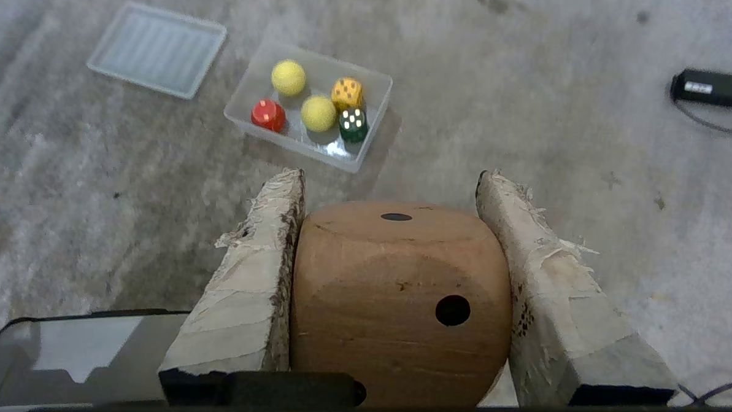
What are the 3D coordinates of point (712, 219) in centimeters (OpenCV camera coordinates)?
(59.2, 2.3, 67.8)

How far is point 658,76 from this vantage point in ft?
2.473

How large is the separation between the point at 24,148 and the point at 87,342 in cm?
61.5

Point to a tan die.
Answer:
[400,297]

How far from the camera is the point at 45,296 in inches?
28.02

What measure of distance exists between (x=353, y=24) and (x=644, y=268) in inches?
28.11

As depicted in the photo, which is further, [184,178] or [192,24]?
[192,24]

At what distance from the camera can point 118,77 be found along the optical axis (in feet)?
2.742

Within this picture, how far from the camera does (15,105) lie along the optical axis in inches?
32.99

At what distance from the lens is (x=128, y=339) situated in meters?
0.430

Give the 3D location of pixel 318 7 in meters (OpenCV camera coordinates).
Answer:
(-0.104, -0.431, 0.852)

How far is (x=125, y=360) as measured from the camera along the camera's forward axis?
1.396 ft

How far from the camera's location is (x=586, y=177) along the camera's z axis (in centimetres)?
70.6

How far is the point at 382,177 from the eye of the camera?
2.400 ft

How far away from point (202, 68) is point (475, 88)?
567 mm

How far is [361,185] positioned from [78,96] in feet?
2.144

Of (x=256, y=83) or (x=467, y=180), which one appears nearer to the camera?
(x=467, y=180)

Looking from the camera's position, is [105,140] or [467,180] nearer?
[467,180]
